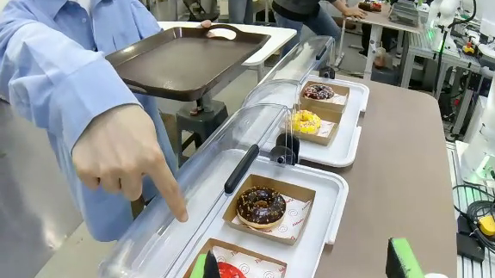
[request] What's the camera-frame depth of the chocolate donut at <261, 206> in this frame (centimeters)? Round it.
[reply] 58 cm, roughly.
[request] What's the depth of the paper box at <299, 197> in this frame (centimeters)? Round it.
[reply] 62 cm, roughly.
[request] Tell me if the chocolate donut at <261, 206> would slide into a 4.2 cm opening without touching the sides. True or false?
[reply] False
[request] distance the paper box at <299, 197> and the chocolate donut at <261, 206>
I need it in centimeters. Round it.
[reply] roughly 9 cm
